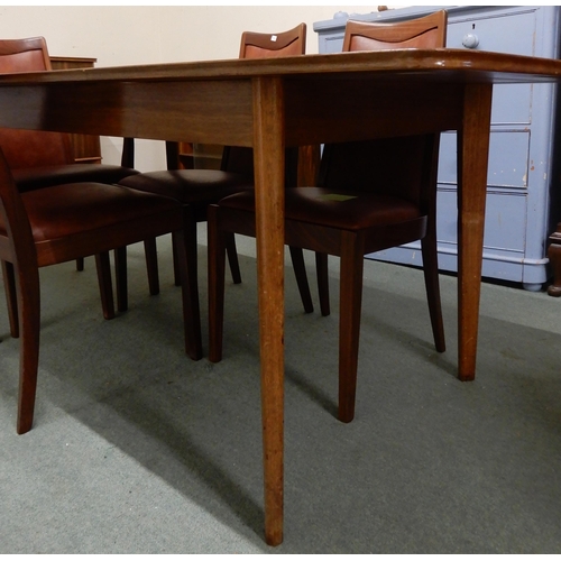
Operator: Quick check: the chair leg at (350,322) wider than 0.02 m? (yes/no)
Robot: Yes
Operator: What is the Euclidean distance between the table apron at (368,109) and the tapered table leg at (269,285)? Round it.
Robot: About 0.4 m
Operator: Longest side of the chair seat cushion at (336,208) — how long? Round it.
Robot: About 0.4 m
